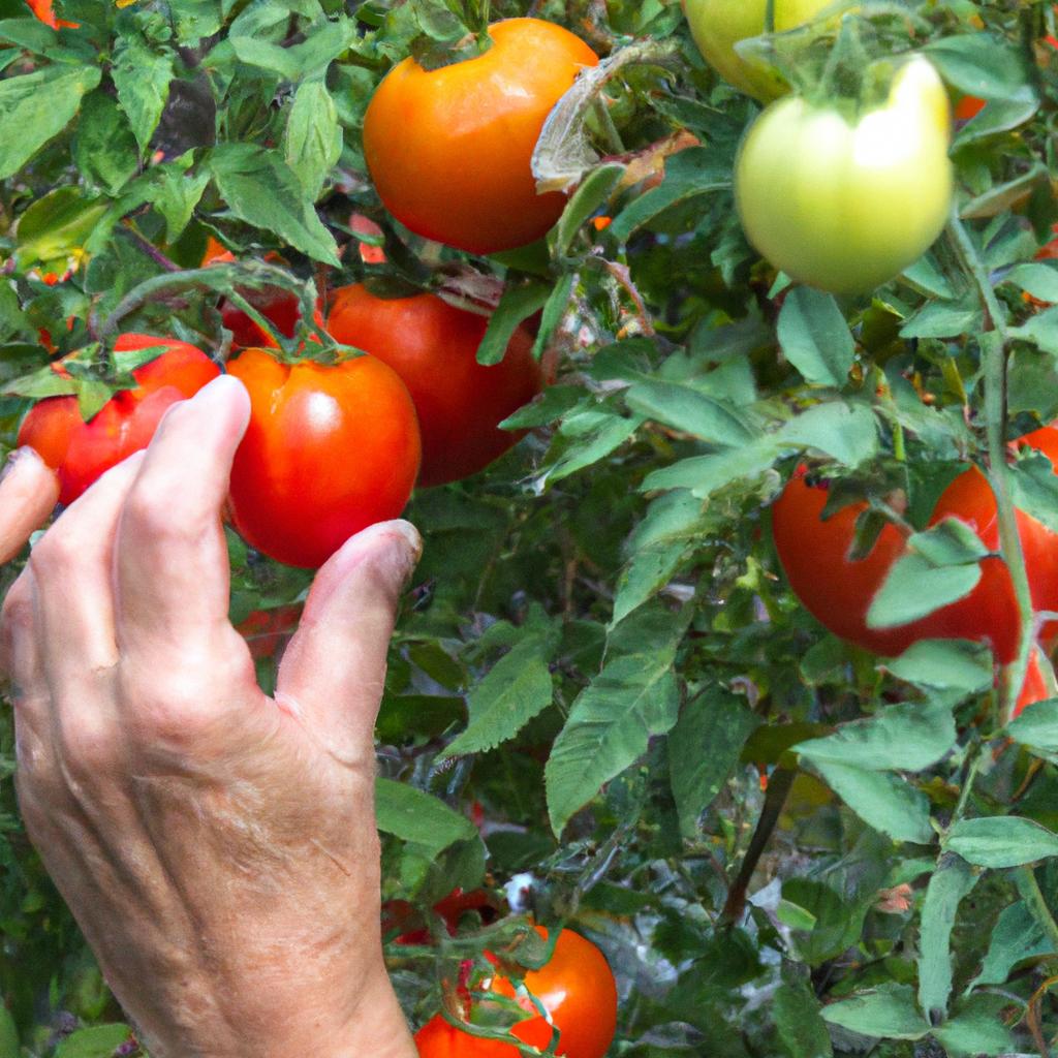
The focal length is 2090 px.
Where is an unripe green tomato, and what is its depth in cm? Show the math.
Location: (848, 184)
Edge pixels: (753, 244), (951, 121)
Apparent size = √((951 - 753)² + (244 - 121)²) = 233 px
True size ≈ 6.4 cm
Depth = focal length × true size / apparent size = 2090 × 6.4 / 233 = 57.4 cm
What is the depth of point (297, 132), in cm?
69.2
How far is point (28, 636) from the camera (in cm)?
74.8
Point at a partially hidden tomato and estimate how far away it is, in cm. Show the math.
Location: (472, 136)
Edge pixels: (410, 229), (550, 23)
Apparent size = √((550 - 410)² + (229 - 23)²) = 249 px
True size ≈ 8.5 cm
Depth = focal length × true size / apparent size = 2090 × 8.5 / 249 = 71.3 cm
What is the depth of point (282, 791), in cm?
70.6
